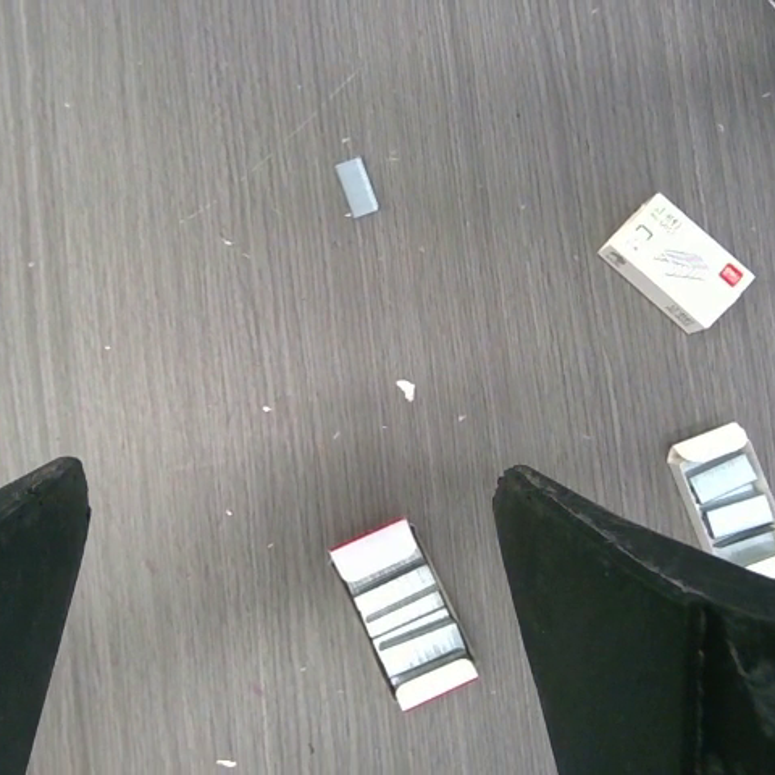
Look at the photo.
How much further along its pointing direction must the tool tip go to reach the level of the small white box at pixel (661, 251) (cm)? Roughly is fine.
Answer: 15
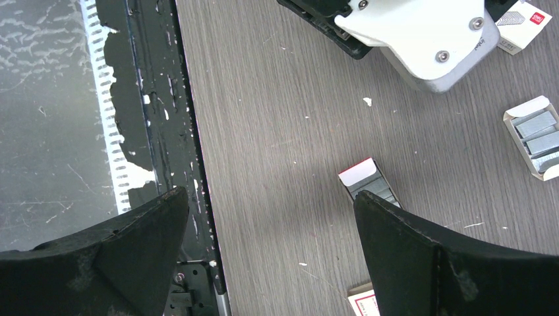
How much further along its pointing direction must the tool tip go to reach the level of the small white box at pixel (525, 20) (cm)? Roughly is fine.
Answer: 15
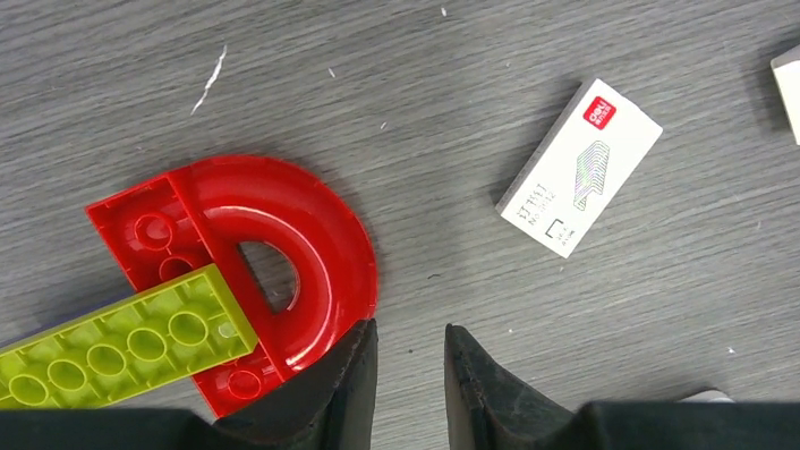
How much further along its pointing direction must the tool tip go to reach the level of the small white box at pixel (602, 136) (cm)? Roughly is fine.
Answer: 6
